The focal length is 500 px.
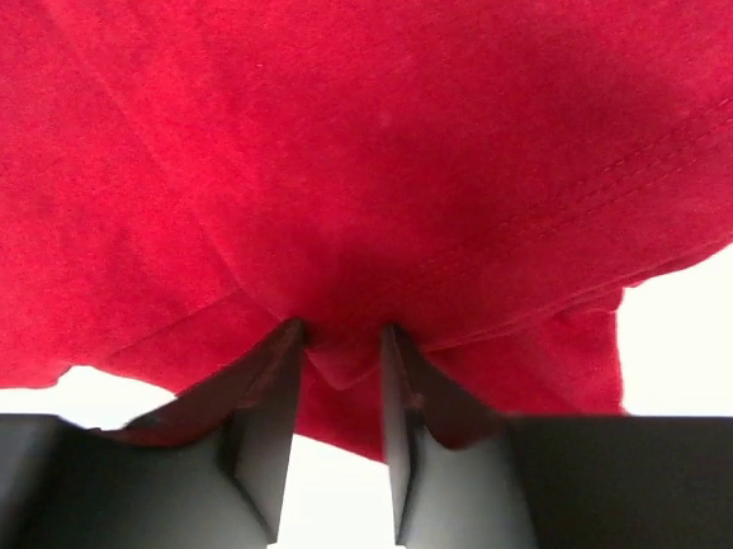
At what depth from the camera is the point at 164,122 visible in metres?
0.129

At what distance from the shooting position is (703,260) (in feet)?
0.387

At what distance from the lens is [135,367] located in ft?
0.539

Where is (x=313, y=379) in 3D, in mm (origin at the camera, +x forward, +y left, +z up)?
(157, 17, -34)

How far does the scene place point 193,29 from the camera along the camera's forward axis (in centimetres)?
11.5

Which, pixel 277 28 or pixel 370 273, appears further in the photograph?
pixel 370 273

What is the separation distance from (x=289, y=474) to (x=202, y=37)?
15.9cm

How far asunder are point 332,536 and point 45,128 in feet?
0.615

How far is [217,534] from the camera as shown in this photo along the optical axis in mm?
67

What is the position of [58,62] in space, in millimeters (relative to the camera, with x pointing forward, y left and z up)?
(132, 82, 57)

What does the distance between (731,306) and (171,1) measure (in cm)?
15.4

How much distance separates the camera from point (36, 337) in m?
0.162

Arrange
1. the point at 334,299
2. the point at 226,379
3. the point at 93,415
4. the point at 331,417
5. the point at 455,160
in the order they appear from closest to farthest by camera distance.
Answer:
the point at 226,379 < the point at 455,160 < the point at 334,299 < the point at 331,417 < the point at 93,415

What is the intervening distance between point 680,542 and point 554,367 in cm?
11.7

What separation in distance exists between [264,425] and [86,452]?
2.06 inches

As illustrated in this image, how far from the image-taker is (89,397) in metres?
0.196

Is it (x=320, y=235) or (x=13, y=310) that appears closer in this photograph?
(x=320, y=235)

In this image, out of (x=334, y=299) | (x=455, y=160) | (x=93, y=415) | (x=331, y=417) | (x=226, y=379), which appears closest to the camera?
(x=226, y=379)

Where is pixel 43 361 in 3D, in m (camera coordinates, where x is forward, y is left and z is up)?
(0.167, 0.111, -0.030)

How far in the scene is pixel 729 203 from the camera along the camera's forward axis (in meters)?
0.109

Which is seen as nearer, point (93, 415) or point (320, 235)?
point (320, 235)

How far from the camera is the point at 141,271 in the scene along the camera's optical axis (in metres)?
0.156

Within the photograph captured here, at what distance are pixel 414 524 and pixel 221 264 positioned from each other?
0.347ft
